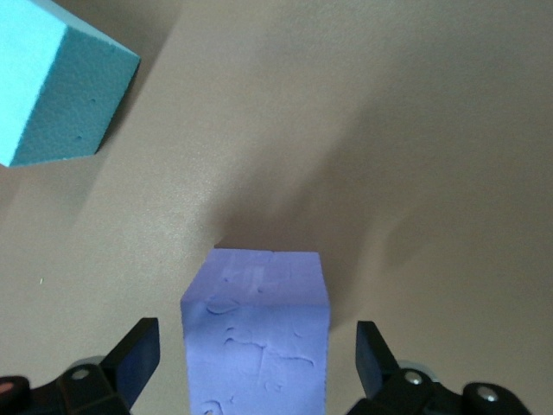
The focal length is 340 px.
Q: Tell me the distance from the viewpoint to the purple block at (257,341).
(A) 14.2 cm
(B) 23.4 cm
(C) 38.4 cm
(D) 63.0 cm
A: A
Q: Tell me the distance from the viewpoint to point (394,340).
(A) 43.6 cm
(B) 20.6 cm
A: B
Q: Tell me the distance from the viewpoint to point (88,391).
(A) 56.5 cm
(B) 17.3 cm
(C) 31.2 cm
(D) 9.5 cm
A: D
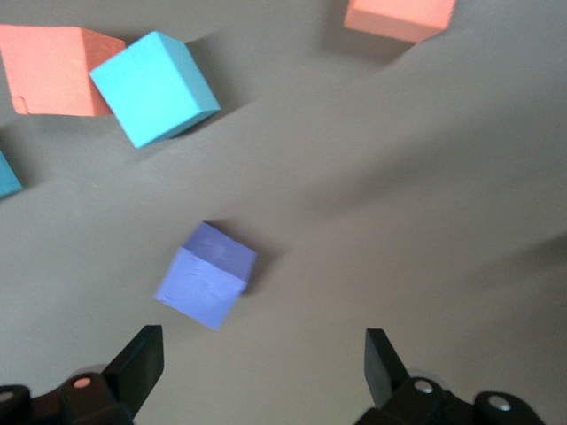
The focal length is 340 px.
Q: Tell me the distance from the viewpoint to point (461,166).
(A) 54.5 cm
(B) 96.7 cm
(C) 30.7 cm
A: C
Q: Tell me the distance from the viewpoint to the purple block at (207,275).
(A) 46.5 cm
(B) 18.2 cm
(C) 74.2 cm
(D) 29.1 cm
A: D
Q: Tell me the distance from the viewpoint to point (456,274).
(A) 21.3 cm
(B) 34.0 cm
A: B
